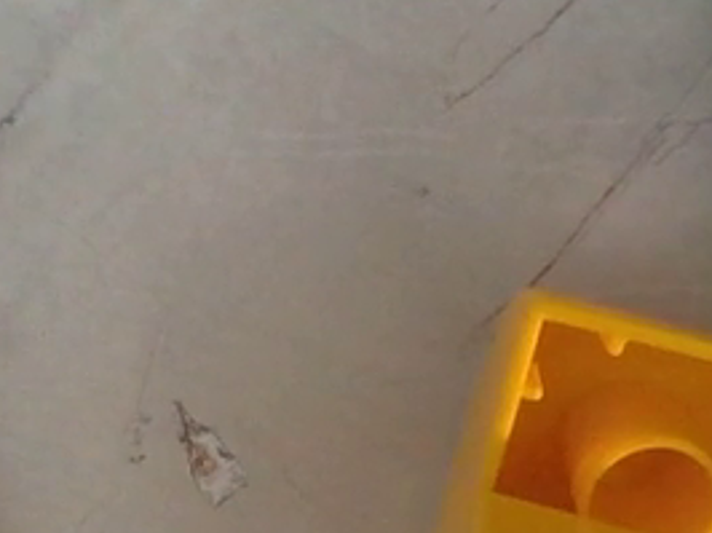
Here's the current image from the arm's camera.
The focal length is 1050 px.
**Question:** Which is nearer to the camera, would you say: the spot at pixel (73, 429) or the spot at pixel (683, 424)?
A: the spot at pixel (683, 424)
B: the spot at pixel (73, 429)
**Answer:** A

**Question:** How distant is the spot at pixel (202, 277) from the spot at pixel (295, 432)?
**Answer:** 0.018 meters.

**Question:** 0.2 meters — is the spot at pixel (127, 295) closer than that to the camera?
A: Yes
B: No
**Answer:** A

**Question:** Checking: how far is the spot at pixel (397, 220) from my camera right now?
A: 0.191 meters
B: 0.104 meters
**Answer:** B

**Question:** Is the spot at pixel (665, 502) more than 0.04 meters from where the picture was taken?
A: No
B: Yes
**Answer:** B

**Question:** How far away does the spot at pixel (295, 432) sit from the point where this was shot?
A: 0.072 meters
B: 0.256 meters
C: 0.168 meters
D: 0.110 meters
**Answer:** D

**Question:** distance from camera to the spot at pixel (202, 277)?
A: 0.106 meters
B: 0.462 meters
C: 0.222 meters
D: 0.963 meters
**Answer:** A

